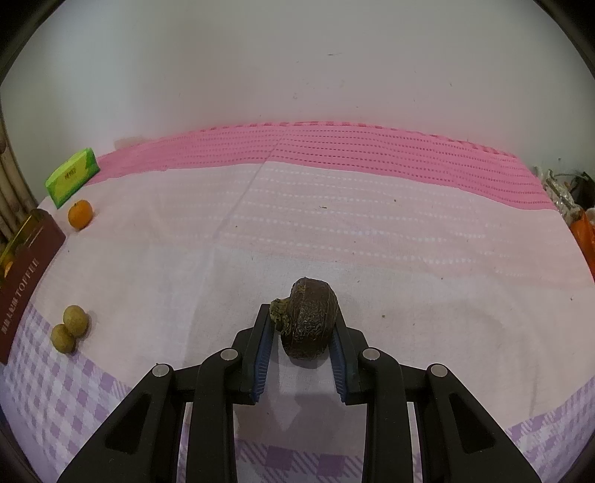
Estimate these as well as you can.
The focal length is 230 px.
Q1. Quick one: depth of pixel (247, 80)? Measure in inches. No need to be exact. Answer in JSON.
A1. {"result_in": 11}

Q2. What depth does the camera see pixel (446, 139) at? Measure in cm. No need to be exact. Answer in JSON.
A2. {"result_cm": 29}

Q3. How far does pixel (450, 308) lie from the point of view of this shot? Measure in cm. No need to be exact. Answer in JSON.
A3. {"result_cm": 12}

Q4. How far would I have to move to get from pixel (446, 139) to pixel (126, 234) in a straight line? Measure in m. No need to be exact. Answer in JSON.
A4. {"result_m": 0.47}

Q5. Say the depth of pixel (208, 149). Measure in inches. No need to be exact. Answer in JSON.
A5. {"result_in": 12}

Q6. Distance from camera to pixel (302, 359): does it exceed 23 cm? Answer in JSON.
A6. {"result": false}

